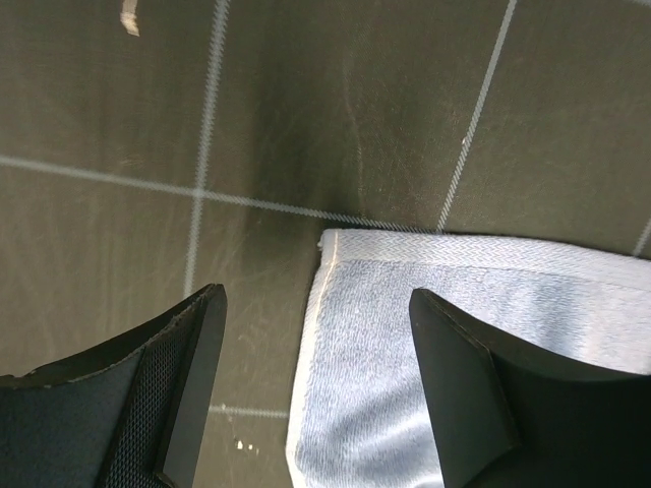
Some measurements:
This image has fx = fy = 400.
what depth is pixel (414, 58) at
Answer in millimetres. No need to be exact. Return JSON.
=> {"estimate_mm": 152}
Depth estimate for pixel (235, 391), please. Answer in millimetres. No need to be exact. Return JSON.
=> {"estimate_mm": 197}
For this image, determine the depth of pixel (467, 63). Answer in millimetres. No need to be exact. Return JSON.
=> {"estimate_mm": 155}
